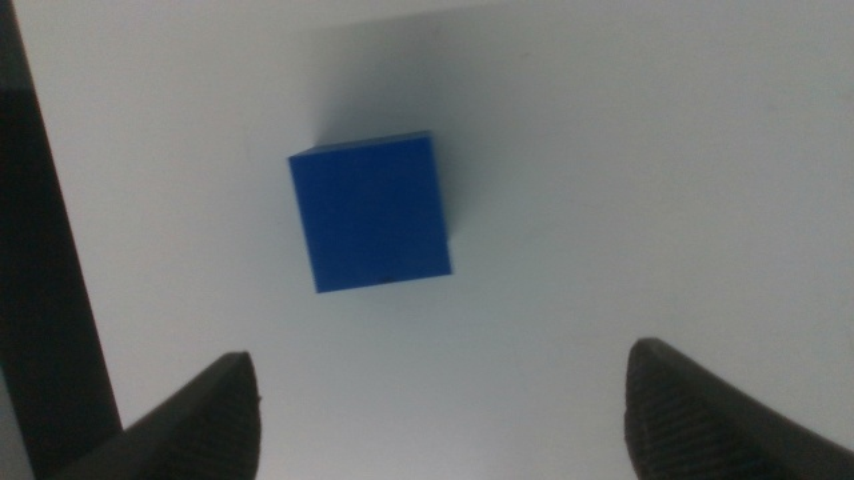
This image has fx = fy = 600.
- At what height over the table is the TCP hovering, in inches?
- approx. 5.7 inches
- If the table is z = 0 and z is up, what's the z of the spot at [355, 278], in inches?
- approx. 2.1 inches
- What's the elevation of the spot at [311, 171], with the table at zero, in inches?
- approx. 2.0 inches
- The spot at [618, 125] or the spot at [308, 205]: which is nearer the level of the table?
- the spot at [618, 125]
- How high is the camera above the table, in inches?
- approx. 10.0 inches
